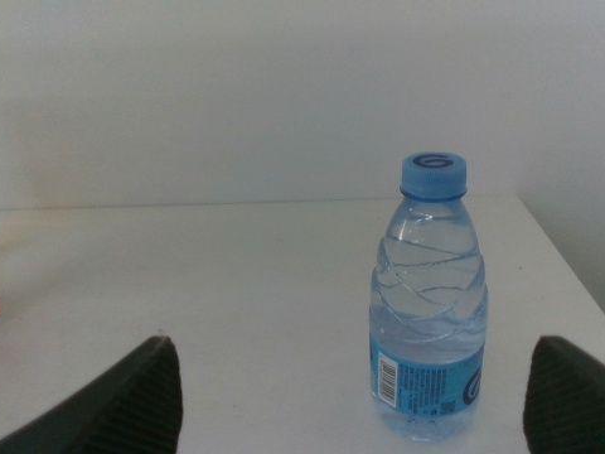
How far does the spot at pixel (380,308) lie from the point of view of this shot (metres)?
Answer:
Somewhere near 0.297 m.
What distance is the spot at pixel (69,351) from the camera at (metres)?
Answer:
Approximately 0.421 m.
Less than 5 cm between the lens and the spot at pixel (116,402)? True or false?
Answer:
false
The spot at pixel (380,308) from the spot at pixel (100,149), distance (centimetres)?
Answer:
About 44.8 cm apart.
